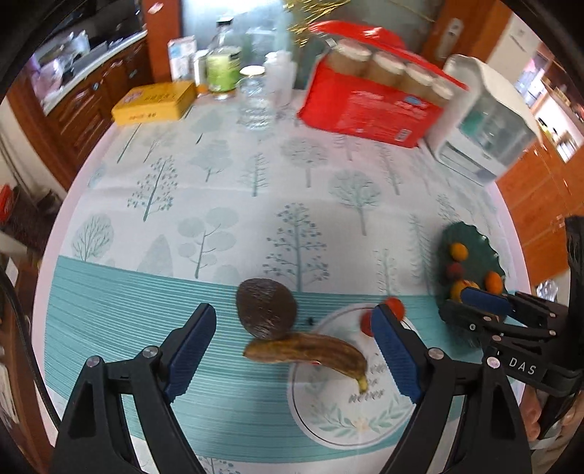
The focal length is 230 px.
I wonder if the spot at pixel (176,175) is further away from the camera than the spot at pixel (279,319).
Yes

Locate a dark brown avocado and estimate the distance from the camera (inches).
(265,307), 8.0 inches

